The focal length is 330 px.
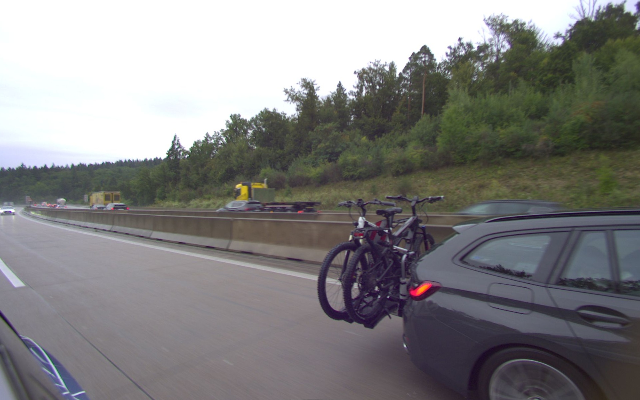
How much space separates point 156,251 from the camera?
1108 centimetres

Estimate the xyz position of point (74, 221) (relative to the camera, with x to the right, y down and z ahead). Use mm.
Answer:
(-18635, 1676, 25740)

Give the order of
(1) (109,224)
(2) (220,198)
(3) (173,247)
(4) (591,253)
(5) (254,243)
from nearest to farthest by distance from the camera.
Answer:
1. (4) (591,253)
2. (5) (254,243)
3. (3) (173,247)
4. (1) (109,224)
5. (2) (220,198)

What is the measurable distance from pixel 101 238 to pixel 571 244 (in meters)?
18.3

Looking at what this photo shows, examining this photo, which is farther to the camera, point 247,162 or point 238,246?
point 247,162

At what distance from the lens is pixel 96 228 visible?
68.1 feet

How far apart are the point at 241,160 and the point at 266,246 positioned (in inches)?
2850

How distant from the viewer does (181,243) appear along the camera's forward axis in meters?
12.5

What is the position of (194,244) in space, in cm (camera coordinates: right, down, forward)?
(-427, 158, 1181)

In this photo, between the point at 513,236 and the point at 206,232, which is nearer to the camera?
the point at 513,236

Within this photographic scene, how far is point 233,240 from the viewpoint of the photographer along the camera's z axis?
10.4 m

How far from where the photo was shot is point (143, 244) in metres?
13.2

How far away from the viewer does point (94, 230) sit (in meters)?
20.7

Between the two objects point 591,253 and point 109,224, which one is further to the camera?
point 109,224

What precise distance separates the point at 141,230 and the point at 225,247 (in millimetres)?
7202

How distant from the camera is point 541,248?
6.71 ft

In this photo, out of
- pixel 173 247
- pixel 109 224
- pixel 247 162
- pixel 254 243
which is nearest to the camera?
pixel 254 243

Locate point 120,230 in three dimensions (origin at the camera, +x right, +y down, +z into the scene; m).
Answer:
(-10.34, 1.64, 17.71)

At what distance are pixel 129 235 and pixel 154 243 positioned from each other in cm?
359

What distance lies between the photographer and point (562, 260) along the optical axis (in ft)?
6.44

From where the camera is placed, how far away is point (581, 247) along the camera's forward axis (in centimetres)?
295

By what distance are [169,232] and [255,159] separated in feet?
210

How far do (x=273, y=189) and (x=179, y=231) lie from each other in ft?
52.0
